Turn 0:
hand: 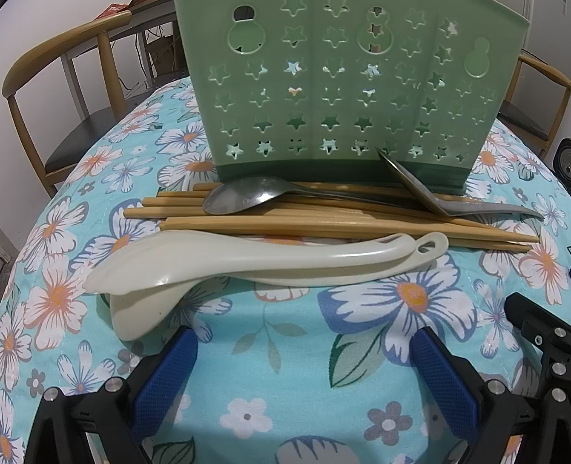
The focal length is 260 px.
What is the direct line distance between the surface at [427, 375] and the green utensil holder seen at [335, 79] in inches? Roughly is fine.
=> 5 inches
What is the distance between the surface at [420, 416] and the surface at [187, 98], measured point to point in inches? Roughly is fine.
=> 16 inches
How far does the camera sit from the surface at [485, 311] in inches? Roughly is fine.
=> 4 inches
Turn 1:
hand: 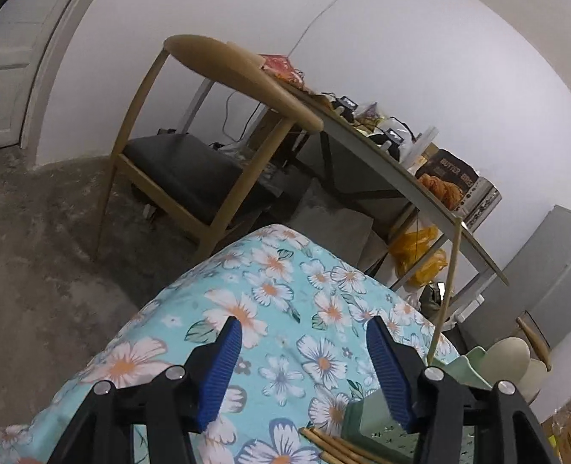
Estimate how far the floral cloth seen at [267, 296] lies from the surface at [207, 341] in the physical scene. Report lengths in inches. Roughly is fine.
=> 4 inches
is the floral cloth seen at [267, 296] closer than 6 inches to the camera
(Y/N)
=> N
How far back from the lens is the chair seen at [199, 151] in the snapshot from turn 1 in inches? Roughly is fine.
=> 30 inches
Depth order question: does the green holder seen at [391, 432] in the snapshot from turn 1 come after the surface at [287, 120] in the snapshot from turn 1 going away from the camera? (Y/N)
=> N
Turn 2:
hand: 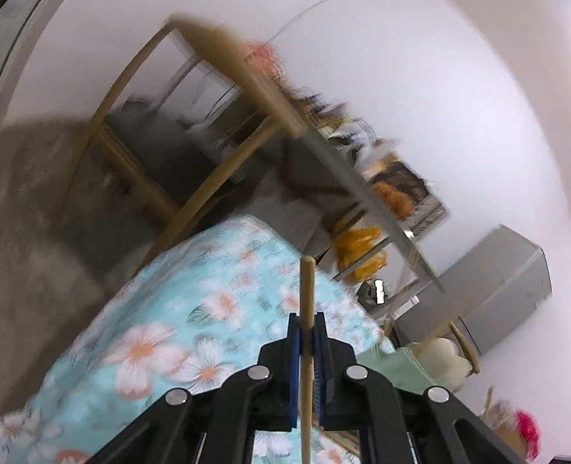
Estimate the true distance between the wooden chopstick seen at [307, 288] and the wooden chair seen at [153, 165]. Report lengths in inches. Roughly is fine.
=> 21 inches
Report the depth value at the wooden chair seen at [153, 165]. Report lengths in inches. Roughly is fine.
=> 21 inches
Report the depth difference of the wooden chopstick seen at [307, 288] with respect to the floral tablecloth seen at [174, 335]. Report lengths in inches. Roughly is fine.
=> -4 inches
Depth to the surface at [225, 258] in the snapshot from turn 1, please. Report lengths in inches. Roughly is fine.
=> 13 inches
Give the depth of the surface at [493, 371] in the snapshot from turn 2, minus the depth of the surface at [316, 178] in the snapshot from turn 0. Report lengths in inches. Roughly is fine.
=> 49 inches
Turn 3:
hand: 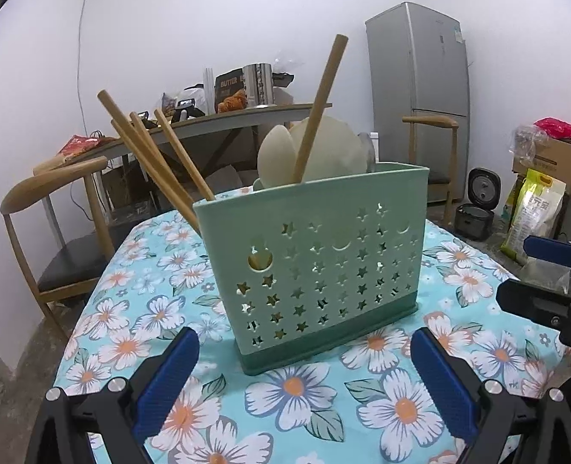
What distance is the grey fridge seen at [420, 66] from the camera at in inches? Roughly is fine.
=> 54 inches
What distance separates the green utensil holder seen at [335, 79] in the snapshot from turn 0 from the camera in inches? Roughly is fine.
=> 4 inches
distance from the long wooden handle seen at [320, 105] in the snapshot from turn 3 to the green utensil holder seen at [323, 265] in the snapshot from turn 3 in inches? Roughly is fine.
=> 4 inches
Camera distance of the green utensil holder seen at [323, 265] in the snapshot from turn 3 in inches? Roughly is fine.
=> 7 inches
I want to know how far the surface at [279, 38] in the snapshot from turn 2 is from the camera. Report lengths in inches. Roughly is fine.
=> 68 inches
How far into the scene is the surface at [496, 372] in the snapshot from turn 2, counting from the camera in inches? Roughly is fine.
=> 55 inches
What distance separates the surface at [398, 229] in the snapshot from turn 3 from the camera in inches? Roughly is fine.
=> 8 inches
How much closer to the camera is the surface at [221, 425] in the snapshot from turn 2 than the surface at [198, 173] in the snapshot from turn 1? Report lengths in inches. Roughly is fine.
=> 23 inches
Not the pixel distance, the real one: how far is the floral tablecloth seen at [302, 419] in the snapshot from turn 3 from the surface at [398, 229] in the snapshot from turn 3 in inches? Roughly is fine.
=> 6 inches
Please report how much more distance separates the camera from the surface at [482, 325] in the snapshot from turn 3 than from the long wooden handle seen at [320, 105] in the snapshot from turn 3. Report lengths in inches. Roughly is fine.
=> 2 inches
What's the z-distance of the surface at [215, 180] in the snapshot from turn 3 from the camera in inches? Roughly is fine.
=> 52 inches
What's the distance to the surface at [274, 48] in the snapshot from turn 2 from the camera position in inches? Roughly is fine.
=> 69 inches
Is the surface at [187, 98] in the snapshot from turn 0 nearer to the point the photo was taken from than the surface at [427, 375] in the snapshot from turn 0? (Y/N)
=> N
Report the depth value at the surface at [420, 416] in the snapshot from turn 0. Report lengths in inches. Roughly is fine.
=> 3 inches
